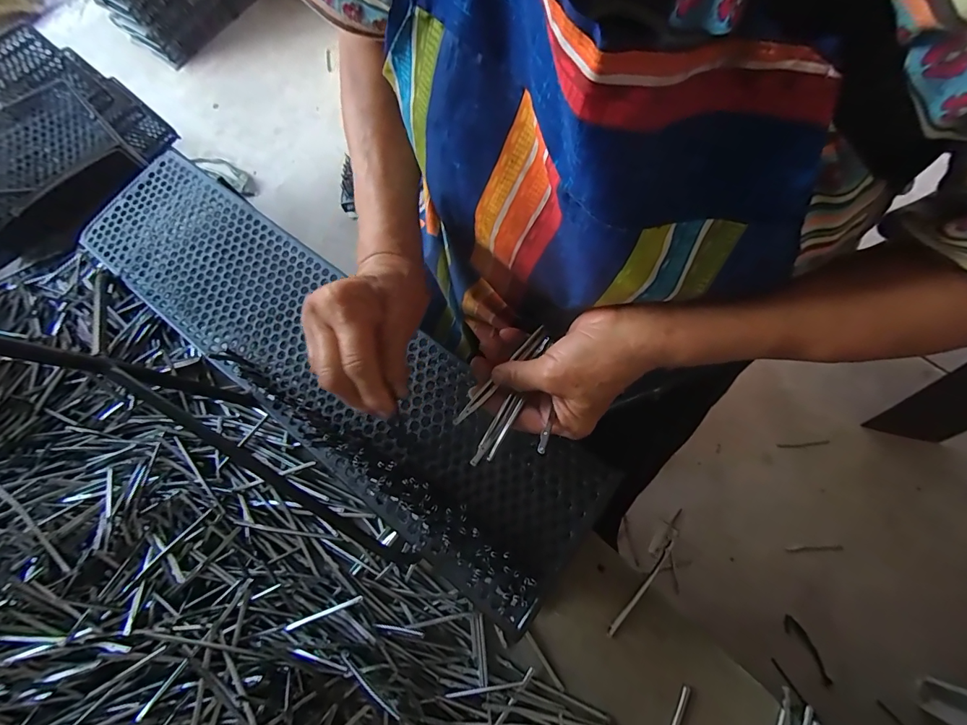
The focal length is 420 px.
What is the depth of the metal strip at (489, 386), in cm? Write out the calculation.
Edges: (454, 420), (544, 337)
Physical size ≈ 9.5 cm
Apparent size = √((544 − 454)² + (420 − 337)²) = 122 px
Depth = focal length × physical size ÷ apparent size = 420 × 9.5 ÷ 122 = 32.7 cm
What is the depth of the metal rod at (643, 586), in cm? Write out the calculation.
Edges: (673, 541), (609, 636)
Physical size ≈ 10.5 cm
Apparent size = √((673 − 609)² + (636 − 541)²) = 115 px
Depth = focal length × physical size ÷ apparent size = 420 × 10.5 ÷ 115 = 38.3 cm
